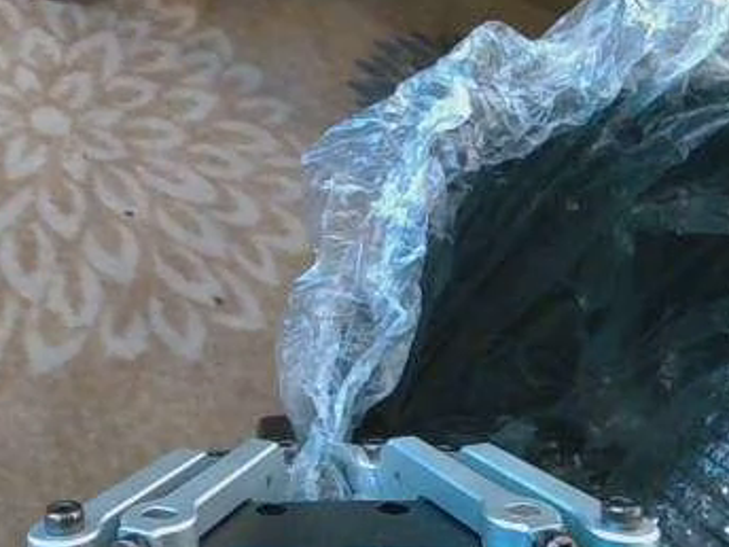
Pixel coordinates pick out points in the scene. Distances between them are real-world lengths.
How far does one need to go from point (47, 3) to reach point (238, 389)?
1.275 feet

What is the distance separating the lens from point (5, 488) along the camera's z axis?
1.481ft

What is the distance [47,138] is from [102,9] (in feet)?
0.581

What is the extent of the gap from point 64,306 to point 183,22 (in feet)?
1.125

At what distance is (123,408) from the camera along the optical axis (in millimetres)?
513

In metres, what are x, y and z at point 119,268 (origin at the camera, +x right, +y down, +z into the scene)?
(-0.172, -0.004, 0.572)

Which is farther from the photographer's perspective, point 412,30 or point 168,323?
point 412,30

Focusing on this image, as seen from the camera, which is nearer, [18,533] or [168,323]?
[18,533]

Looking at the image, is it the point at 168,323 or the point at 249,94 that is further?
the point at 249,94

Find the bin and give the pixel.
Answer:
[649,333]

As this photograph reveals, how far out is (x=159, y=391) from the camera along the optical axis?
532 millimetres

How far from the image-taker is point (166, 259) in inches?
23.44

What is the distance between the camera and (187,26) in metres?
0.760

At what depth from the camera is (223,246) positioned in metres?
0.627

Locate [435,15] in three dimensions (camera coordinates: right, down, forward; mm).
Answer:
(81, -301, 978)

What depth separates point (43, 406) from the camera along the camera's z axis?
48.9 centimetres

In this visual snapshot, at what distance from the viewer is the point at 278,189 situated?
69.0 cm

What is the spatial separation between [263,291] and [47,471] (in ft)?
0.695
